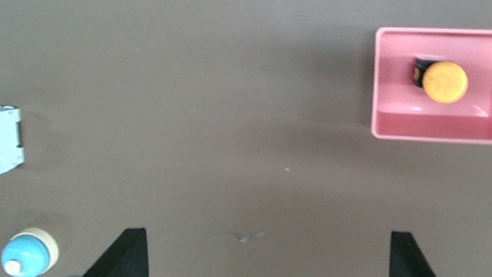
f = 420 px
> Can I get the width of the yellow button located at 445,79 (centimetres)? A rough figure will do. Answer in JSON.
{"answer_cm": 4}
> How much distance separates the camera from the yellow button located at 445,79 (centimetres)? A rough figure will do. Answer in JSON.
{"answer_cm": 38}
